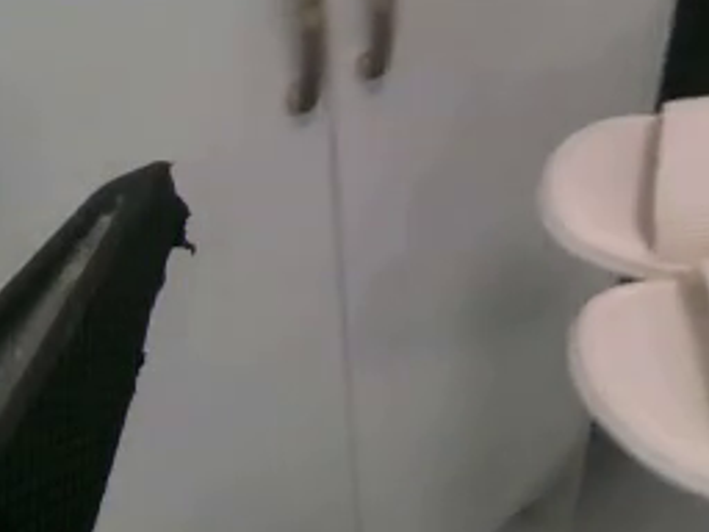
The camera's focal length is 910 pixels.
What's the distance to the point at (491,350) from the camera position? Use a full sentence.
Relative to the camera, the point at (491,350) sits at a depth of 46.3 cm.
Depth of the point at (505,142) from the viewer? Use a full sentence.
Seen from the camera, the point at (505,142) lies at a depth of 38.4 cm.
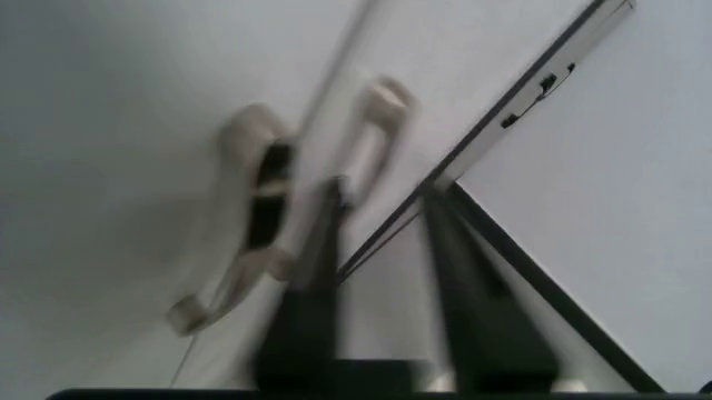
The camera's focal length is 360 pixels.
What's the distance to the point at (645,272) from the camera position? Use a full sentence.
Relative to the camera, the point at (645,272) sits at a depth of 70.5 cm.
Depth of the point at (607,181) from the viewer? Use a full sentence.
Seen from the camera, the point at (607,181) lies at a depth of 70.6 cm.
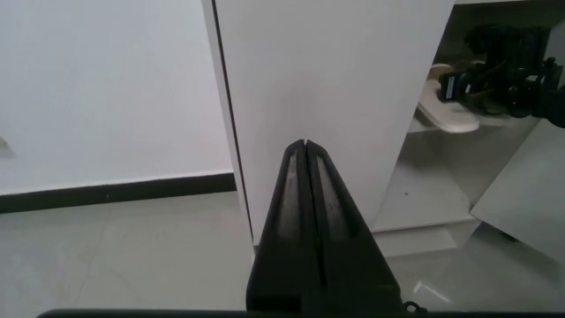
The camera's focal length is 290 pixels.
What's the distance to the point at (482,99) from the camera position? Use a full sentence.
Relative to the camera, the point at (482,99) sits at a depth of 35.8 cm.
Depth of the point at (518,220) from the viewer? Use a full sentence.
Seen from the camera, the point at (518,220) lies at a depth of 47.3 cm.
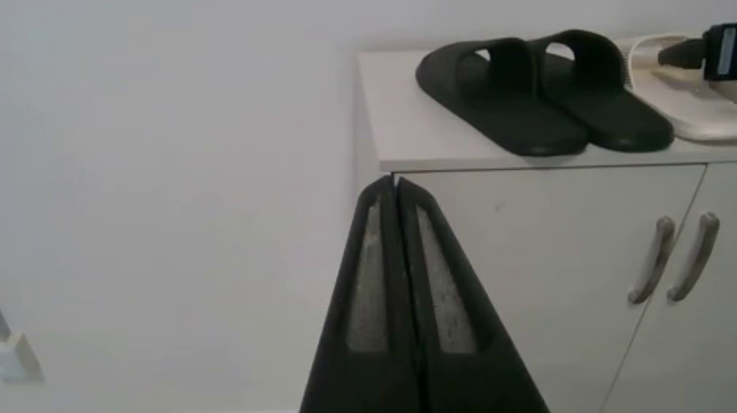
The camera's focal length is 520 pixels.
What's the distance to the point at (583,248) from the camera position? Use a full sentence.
Relative to the camera, the point at (583,248) sits at a depth of 38.9 cm.
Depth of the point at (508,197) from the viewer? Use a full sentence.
Seen from the camera, the point at (508,197) lies at a depth of 35.4 cm.
